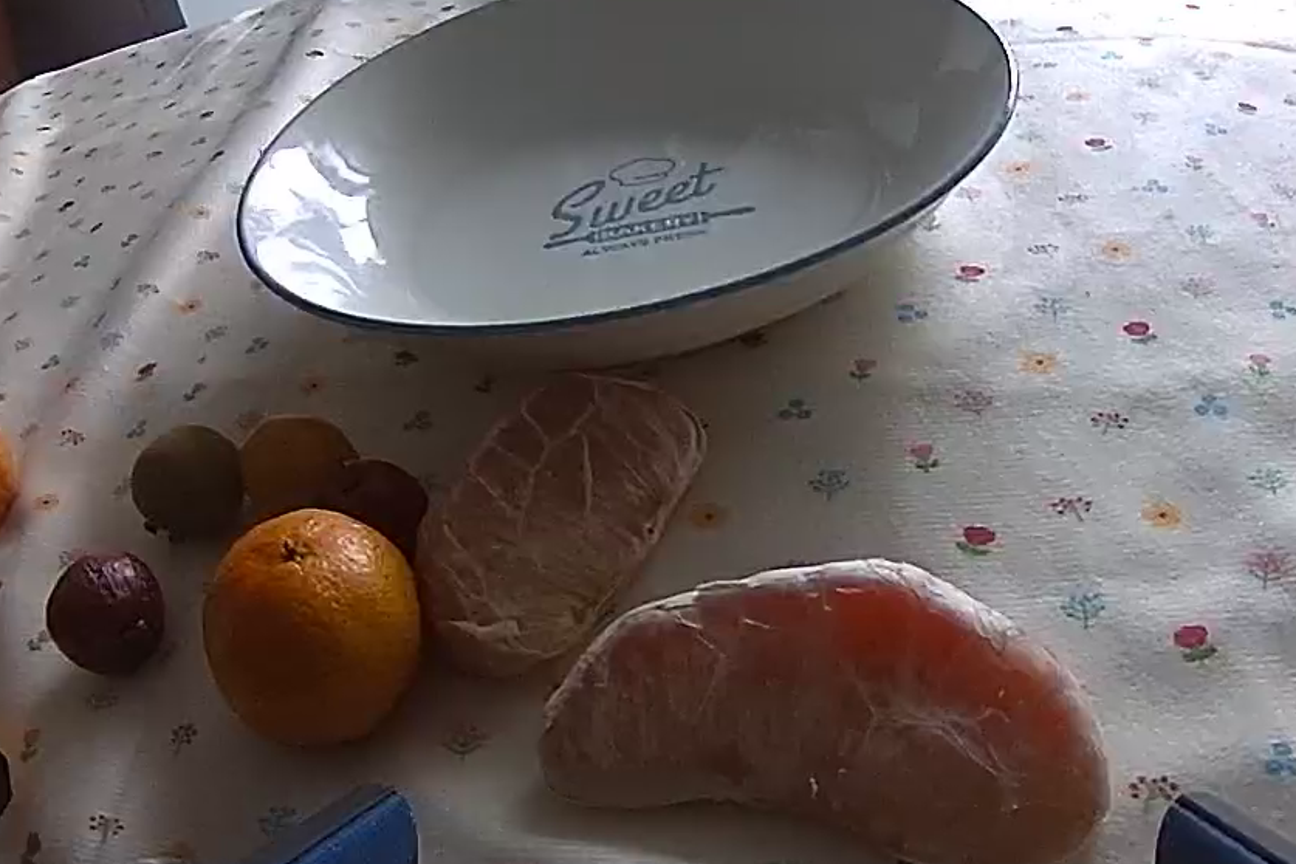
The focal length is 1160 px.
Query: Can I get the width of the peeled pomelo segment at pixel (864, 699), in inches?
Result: 1.6 in
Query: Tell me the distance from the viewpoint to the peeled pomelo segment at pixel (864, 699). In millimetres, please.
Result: 167 mm
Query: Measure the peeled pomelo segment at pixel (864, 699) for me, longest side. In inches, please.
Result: 3.2 in
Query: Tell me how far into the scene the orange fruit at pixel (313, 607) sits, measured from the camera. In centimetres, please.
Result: 17.3 cm
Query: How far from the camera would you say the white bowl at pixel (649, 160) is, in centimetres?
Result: 30.7 cm
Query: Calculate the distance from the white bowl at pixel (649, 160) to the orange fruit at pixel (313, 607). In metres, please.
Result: 0.180 m
